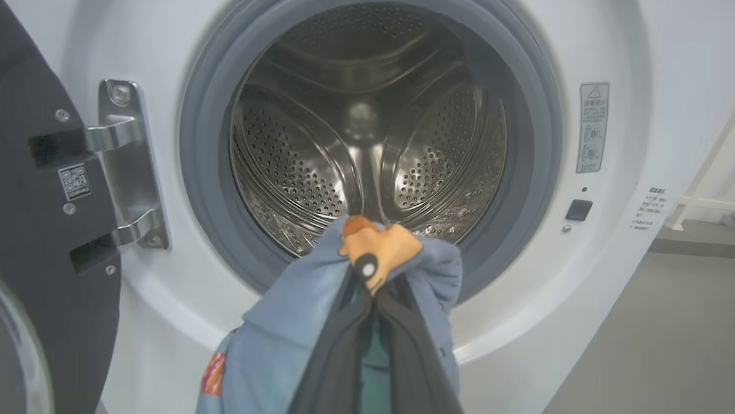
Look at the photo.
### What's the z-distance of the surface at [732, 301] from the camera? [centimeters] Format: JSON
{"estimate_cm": 93.0}

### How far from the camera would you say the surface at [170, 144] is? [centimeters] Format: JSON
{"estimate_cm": 23.0}

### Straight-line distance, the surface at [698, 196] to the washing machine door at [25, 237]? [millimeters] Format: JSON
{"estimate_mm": 1842}

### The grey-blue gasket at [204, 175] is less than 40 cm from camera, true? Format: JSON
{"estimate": true}

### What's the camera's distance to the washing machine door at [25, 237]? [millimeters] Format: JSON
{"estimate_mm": 164}

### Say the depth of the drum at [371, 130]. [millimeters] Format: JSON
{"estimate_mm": 542}

